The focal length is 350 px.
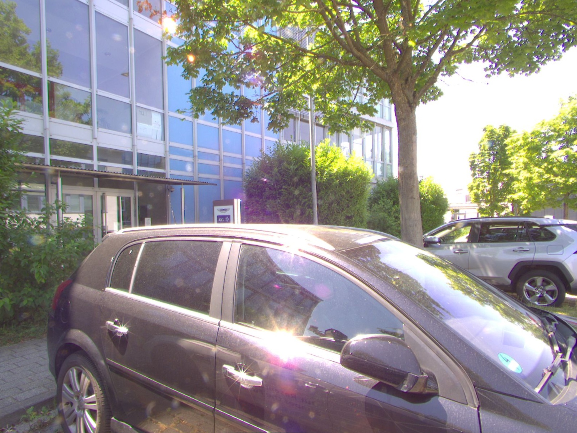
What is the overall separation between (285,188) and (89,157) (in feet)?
20.3

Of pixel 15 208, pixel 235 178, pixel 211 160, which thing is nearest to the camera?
pixel 15 208

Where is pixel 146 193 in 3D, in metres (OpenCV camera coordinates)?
(-4.90, -0.78, 11.94)

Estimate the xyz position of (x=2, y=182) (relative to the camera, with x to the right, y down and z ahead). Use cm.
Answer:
(-372, -43, 440)

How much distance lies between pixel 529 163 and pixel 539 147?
112cm

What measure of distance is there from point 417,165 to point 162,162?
868 cm

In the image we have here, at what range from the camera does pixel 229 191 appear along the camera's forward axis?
44.5 feet

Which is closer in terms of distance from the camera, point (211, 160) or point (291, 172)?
point (291, 172)

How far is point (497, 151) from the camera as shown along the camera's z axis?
83.3 feet

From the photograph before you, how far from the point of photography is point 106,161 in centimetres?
1133

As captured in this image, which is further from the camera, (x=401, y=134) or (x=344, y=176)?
(x=344, y=176)

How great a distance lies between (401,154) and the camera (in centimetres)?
533

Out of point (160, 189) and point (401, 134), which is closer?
point (401, 134)

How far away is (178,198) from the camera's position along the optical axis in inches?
462

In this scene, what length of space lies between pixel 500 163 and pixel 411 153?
24.1 m

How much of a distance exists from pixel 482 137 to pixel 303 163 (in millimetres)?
21323

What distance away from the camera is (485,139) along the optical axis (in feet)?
86.3

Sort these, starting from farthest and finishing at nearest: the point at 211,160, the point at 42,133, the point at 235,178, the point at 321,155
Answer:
1. the point at 235,178
2. the point at 211,160
3. the point at 321,155
4. the point at 42,133

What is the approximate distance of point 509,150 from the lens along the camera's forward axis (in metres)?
23.6

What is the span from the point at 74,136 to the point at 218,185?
4.08m

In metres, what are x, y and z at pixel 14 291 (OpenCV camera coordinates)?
(-3.94, 1.03, 4.85)

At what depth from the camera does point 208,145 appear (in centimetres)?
1288

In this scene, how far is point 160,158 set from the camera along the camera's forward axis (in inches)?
454
